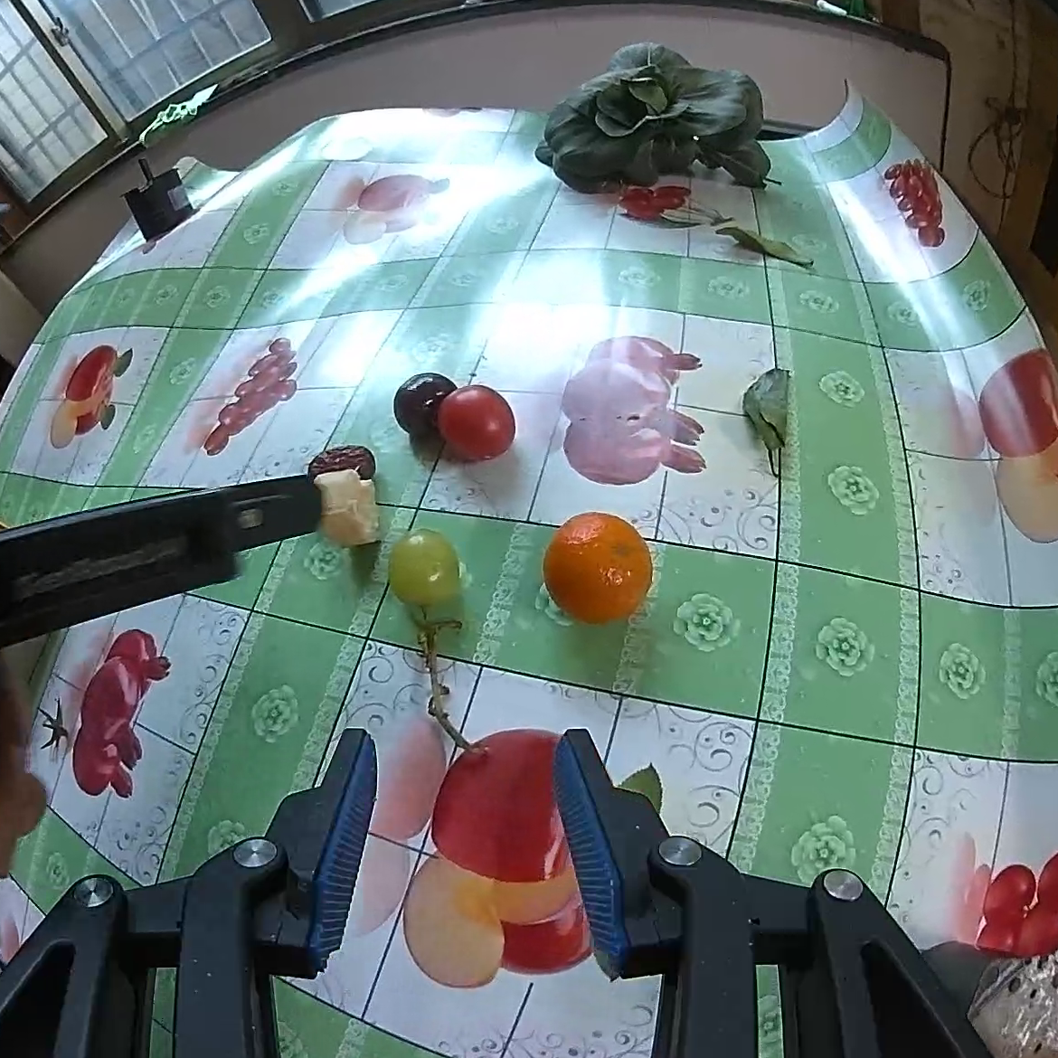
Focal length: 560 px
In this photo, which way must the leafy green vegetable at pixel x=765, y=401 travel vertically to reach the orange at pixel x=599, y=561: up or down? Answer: down
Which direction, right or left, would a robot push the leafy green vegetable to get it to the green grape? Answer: left
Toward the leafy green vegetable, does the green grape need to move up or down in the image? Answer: up
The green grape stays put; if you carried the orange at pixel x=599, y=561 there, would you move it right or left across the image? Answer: left
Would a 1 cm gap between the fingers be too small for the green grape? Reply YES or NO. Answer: YES.
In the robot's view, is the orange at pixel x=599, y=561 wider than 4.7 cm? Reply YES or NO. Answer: NO.
